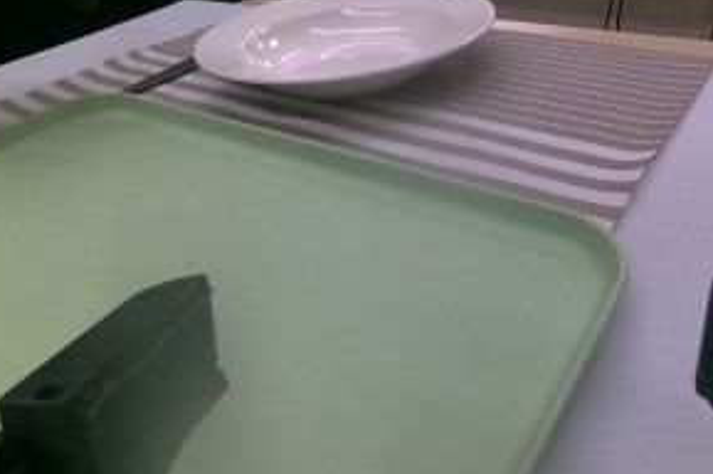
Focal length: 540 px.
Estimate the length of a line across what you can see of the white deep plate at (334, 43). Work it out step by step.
Physical size ~ 19.6 cm
Opposite edges: (200, 66), (492, 17)
Apparent size = sqrt((492 - 200)**2 + (66 - 17)**2) = 296 px
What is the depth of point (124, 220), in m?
0.262
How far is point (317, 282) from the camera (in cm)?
21.5
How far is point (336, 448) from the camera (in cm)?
16.0
